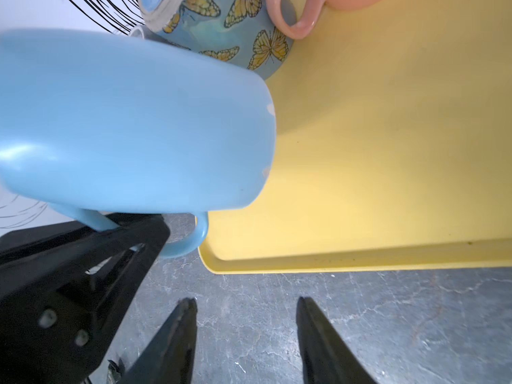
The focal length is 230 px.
The light blue mug at 125,117 would fall on which page of a book spread, right or left, if the image is printed mirrored?
Answer: Right
Suppose the wrist-camera picture is spun 180 degrees. Of the butterfly mug at 228,30 or the light blue mug at 125,117, which ends up closer to the image's bottom?
Answer: The butterfly mug
If this photo were printed on clear film and viewed from the back, would the light blue mug at 125,117 be on the left or right of the butterfly mug at 228,30?
Answer: Right
If the two objects were actually the same size, which would look bigger in the image, the light blue mug at 125,117 or the butterfly mug at 228,30?
Answer: The light blue mug
